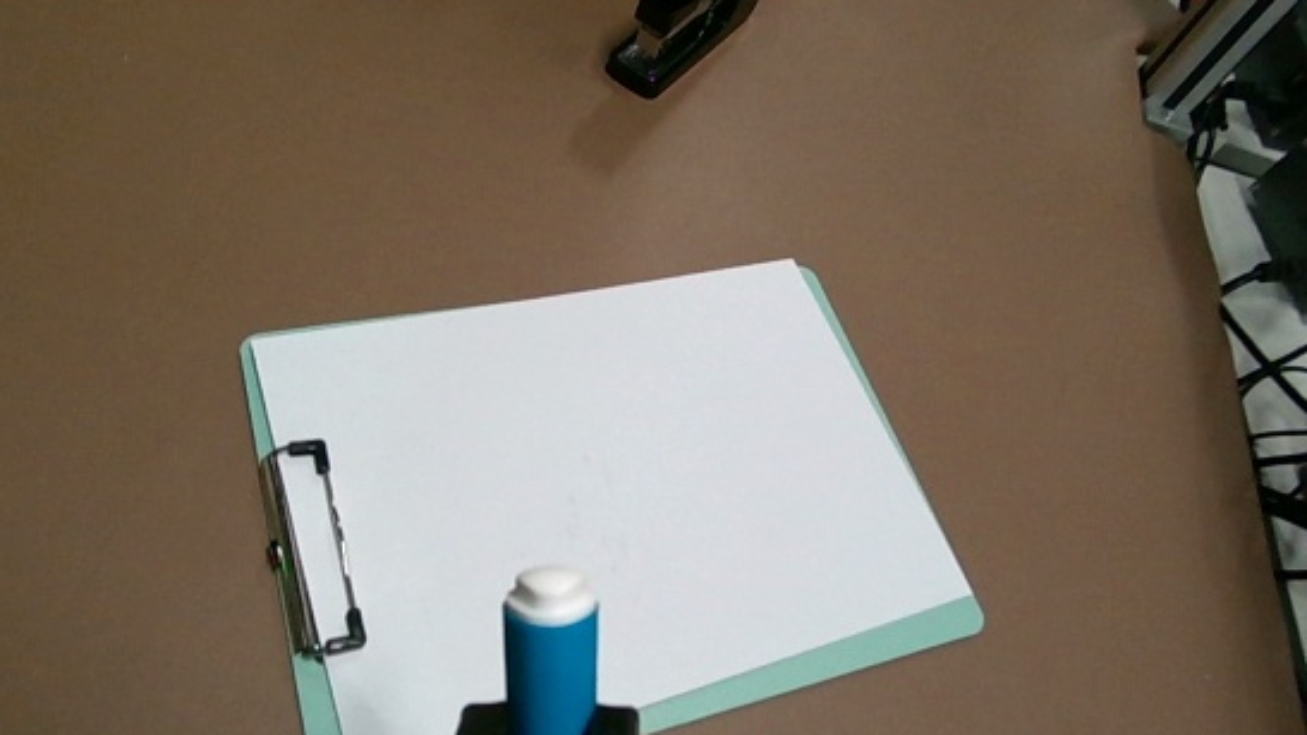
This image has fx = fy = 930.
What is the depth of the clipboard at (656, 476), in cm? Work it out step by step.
Actual size ~ 30.7 cm
Endpoints: (281, 583), (882, 412)
Size in the image = sqrt((882 - 281)**2 + (583 - 412)**2) = 625 px
Distance from the camera = focal length * actual size / size in the image = 930 * 30.7 / 625 = 45.7 cm
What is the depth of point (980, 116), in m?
0.64
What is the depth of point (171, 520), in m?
0.38
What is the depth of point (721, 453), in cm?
45.5
